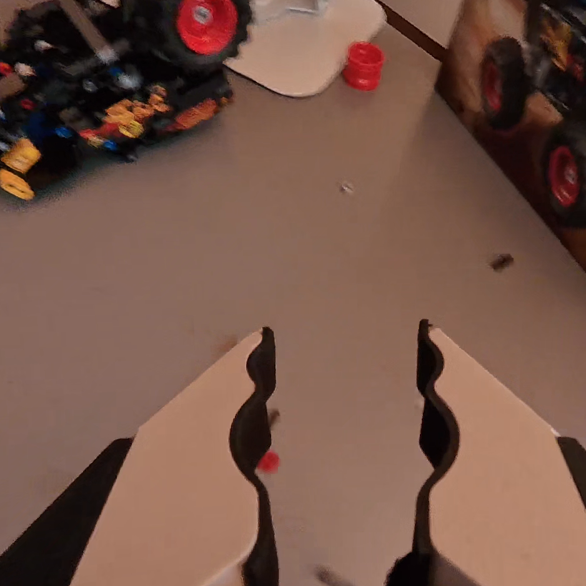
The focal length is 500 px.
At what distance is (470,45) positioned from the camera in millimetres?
400

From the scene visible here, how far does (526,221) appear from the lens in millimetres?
371

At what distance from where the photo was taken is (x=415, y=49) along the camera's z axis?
478 mm

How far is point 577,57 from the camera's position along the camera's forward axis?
1.051 feet

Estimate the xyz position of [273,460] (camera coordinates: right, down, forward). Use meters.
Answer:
(-0.008, 0.088, 0.250)

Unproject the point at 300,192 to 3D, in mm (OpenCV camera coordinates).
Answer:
(9, -64, 364)

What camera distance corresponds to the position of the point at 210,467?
0.08 metres

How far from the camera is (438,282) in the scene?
331 millimetres

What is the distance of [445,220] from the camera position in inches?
14.32

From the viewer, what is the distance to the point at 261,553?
0.222ft

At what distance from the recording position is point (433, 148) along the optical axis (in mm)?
406
